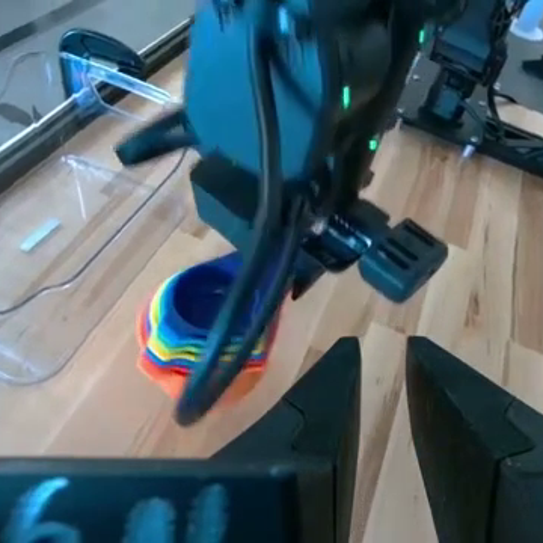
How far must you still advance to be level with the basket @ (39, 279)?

About 281 mm.

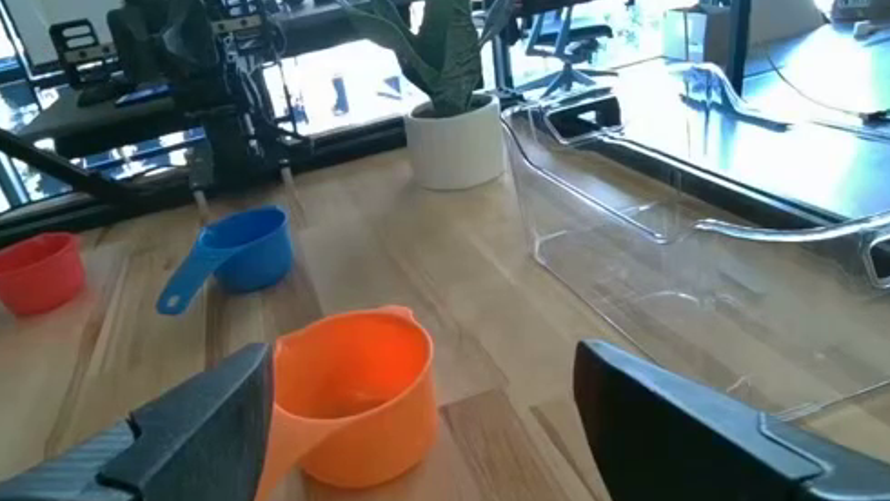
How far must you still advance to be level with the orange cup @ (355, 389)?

About 189 mm.

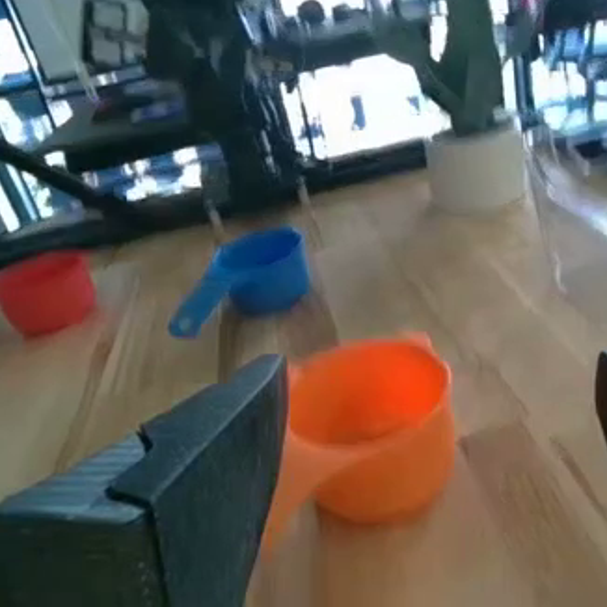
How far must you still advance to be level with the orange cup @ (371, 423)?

About 183 mm.

